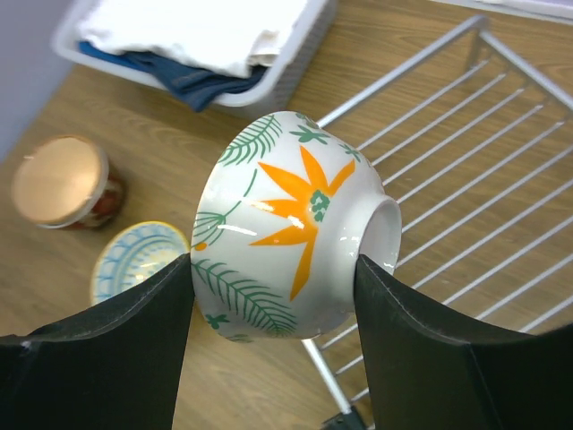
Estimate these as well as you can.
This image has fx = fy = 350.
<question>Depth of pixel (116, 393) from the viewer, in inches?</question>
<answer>Around 3.1 in.</answer>
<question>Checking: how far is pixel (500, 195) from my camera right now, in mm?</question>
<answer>346 mm, roughly.</answer>
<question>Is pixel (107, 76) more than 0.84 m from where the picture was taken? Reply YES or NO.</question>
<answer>NO</answer>
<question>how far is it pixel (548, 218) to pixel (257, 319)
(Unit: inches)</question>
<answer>About 12.7 in, straight-line.</answer>
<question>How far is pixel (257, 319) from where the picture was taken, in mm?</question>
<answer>Maybe 140 mm.</answer>
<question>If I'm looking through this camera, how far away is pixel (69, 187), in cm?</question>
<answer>Around 41.0 cm.</answer>
